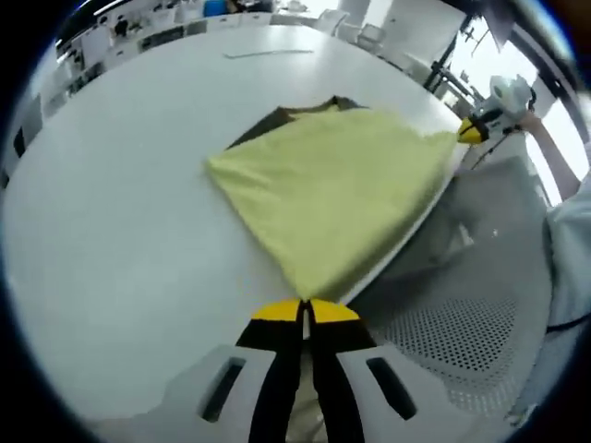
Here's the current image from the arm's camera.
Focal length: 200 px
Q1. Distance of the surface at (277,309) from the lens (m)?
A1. 0.099m

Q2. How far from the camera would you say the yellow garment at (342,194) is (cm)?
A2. 20.7cm

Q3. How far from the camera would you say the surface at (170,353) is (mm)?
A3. 108mm

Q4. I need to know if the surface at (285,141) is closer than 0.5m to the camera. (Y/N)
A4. Y

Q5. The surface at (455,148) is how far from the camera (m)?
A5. 0.376m

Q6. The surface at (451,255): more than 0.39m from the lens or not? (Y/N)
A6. N

